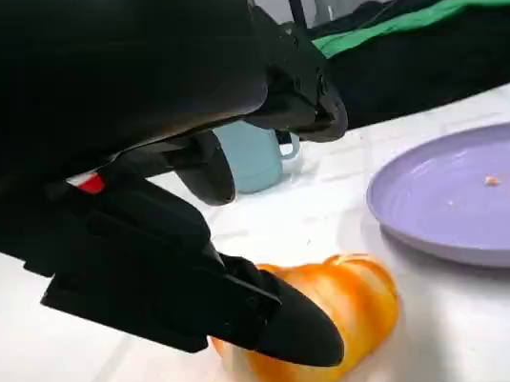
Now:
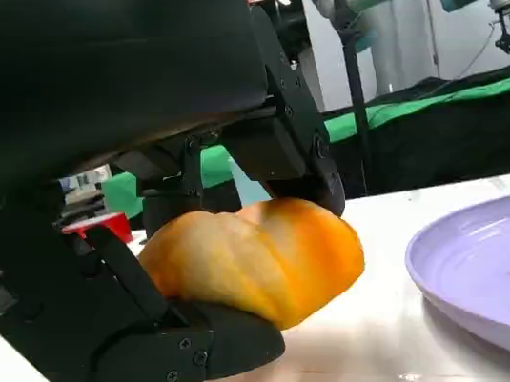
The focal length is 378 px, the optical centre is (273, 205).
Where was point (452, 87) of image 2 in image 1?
[391, 11]
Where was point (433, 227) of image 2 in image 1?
[383, 171]
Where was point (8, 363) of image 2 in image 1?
[62, 317]
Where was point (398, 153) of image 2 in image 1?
[345, 86]
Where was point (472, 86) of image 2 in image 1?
[408, 11]
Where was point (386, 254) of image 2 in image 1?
[348, 192]
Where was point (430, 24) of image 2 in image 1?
out of view
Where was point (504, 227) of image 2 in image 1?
[434, 164]
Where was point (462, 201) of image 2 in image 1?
[403, 137]
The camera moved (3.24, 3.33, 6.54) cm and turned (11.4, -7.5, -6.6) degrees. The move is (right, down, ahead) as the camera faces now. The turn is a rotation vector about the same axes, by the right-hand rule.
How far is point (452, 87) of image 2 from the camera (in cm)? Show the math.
In image 1: (391, 11)
Lens distortion: small
Corrected for the turn = (391, 11) rotated by (-11.4, 7.5, 6.6) degrees = (454, 108)
Shift in y = 108 − 87 = 21 px
Pixels from centre = 108 − 205 = -97 px
Depth = (focal length × move down − pixels from centre × move ahead) ÷ shift = (378 × 3.33 − (-97) × 6.54) ÷ 21 = (1258.74 − (-634.38)) ÷ 21 = 1893.12 ÷ 21 = 90.1 cm
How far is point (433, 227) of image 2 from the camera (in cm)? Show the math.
In image 1: (383, 171)
Lens distortion: small
Corrected for the turn = (383, 171) rotated by (-11.4, 7.5, 6.6) degrees = (439, 263)
Shift in y = 263 − 227 = 36 px
Pixels from centre = 263 − 205 = 58 px
Depth = (focal length × move down − pixels from centre × move ahead) ÷ shift = (378 × 3.33 − 58 × 6.54) ÷ 36 = (1258.74 − 379.32) ÷ 36 = 879.42 ÷ 36 = 24.4 cm
